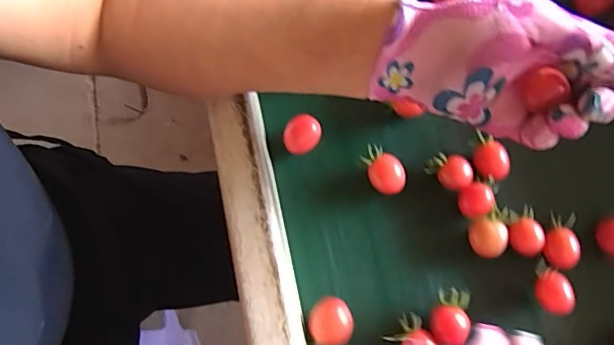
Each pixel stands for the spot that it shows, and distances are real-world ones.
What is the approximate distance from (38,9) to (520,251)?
1.156 feet

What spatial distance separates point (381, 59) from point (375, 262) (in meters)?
0.170

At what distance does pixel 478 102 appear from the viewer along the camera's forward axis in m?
0.288

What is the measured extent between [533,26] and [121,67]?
26.2 cm

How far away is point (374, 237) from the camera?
388 mm

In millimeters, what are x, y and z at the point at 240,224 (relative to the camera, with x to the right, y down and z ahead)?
(-45, 35, 332)

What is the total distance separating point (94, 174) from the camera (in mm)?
531

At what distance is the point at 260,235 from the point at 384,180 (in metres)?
0.105

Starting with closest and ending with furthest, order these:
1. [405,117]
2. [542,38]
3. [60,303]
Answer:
[542,38]
[60,303]
[405,117]

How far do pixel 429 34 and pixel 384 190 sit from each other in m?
0.139

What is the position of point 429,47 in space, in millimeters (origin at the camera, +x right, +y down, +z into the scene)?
(67, -69, 271)

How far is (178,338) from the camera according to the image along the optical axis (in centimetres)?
81.8

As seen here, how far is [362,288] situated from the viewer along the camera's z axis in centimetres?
38.1

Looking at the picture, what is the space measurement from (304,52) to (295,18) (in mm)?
21

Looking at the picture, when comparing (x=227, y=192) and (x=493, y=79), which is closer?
(x=493, y=79)

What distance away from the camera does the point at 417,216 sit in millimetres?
384

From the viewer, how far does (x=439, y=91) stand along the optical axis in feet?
0.927

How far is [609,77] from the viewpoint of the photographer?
10.37 inches

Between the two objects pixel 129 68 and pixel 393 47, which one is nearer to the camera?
pixel 393 47

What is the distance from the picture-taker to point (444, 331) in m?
0.340

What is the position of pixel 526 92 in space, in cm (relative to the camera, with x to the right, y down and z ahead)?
(13.1, -4.8, 29.4)

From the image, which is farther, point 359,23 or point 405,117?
point 405,117

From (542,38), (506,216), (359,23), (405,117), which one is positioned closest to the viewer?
(542,38)
